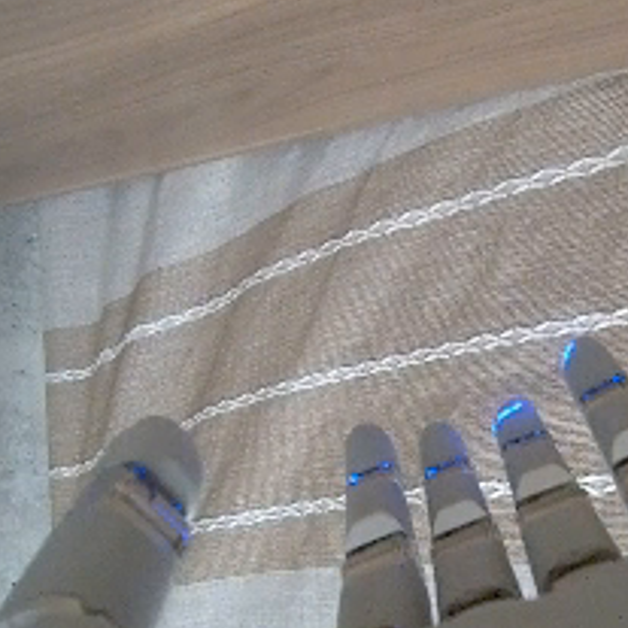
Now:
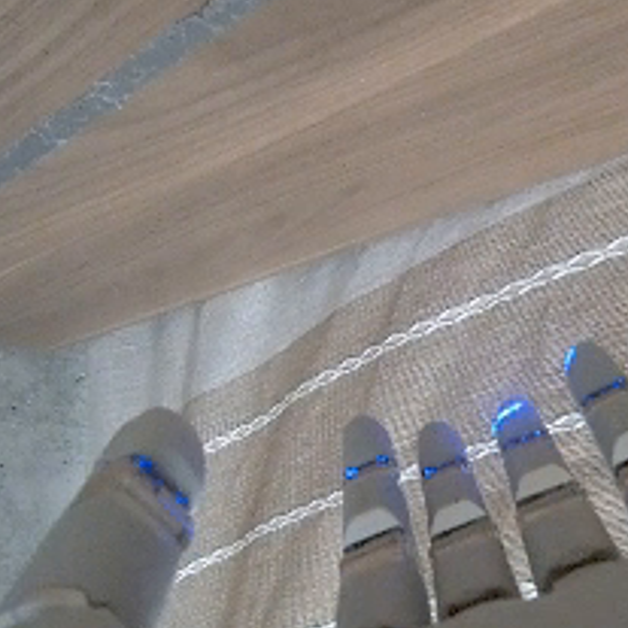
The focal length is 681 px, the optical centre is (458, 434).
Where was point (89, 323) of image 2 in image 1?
[43, 181]
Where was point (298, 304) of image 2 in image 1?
[261, 189]
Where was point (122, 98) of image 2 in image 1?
out of view
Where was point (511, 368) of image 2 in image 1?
[465, 277]
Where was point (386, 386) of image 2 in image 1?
[342, 282]
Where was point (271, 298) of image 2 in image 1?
[234, 179]
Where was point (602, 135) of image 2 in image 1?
[574, 50]
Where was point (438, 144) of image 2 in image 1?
[410, 36]
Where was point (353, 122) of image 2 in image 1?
[324, 1]
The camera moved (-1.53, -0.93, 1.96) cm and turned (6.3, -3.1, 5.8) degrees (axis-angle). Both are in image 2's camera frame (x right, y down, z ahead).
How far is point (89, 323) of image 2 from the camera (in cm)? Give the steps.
In image 1: (43, 181)
Lens distortion: small, but non-square pixels can throw off triangulation
Depth ≈ 77.0 cm
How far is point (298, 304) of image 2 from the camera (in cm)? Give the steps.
In image 1: (261, 189)
Lens distortion: small, but non-square pixels can throw off triangulation
Depth ≈ 67.3 cm
